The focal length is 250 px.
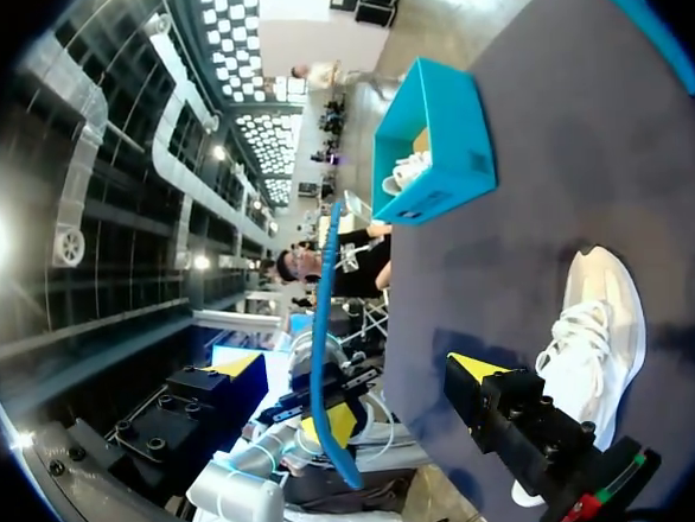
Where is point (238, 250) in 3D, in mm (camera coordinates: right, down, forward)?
(-3747, -361, 8052)

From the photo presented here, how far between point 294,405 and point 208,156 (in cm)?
857.0

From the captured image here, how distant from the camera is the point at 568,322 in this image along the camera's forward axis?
159 mm

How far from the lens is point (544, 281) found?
0.27m

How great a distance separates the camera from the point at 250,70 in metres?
5.01

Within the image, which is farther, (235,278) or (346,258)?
(235,278)

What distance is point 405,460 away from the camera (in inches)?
49.36

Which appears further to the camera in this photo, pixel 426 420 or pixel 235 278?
pixel 235 278

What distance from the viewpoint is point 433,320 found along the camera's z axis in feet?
1.96

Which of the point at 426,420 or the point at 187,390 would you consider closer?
the point at 187,390

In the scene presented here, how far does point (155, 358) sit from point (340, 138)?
842.7 cm

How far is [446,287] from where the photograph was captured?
0.55 m

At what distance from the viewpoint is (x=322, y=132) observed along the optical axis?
718.0 cm

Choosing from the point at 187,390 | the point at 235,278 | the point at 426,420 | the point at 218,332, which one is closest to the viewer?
the point at 187,390

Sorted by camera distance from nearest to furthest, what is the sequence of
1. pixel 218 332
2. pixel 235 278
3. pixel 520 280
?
1. pixel 520 280
2. pixel 218 332
3. pixel 235 278

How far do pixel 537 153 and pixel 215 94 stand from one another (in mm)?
8699

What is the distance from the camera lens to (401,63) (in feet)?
9.98

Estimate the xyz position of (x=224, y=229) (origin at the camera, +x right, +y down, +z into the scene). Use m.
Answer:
(-4.224, -1.093, 7.816)

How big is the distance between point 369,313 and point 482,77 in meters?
2.54

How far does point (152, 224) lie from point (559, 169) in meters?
7.03

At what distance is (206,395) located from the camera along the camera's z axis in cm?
6.3

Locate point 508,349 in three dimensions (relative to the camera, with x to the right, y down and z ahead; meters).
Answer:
(0.262, 0.144, 0.329)

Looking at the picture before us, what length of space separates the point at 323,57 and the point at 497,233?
20.677 ft
